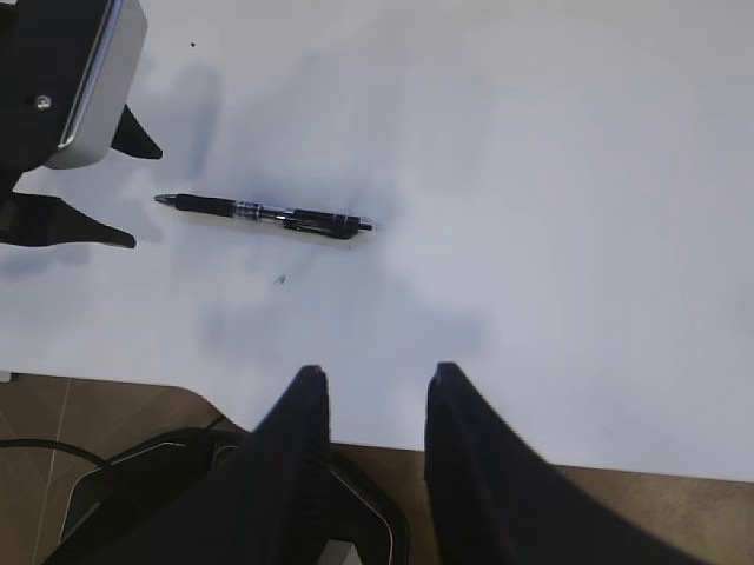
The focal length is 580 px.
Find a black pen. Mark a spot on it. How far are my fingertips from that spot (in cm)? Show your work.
Where the fingertips would meet: pixel (373, 380), depth ≈ 12.1 cm
Black pen: pixel (338, 226), depth ≈ 37.3 cm
Forward = object depth − fingertip depth = 37.3 − 12.1 = 25.2 cm
Right of the fingertips ≈ -2.5 cm
Down from the fingertips ≈ -4.7 cm
Distance = √(forward² + right² + down²) = √(25.2² + (-2.5)² + (-4.7)²) = 25.8 cm
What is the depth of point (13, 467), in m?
1.11
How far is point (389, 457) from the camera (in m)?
1.05
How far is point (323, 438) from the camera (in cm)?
10.7
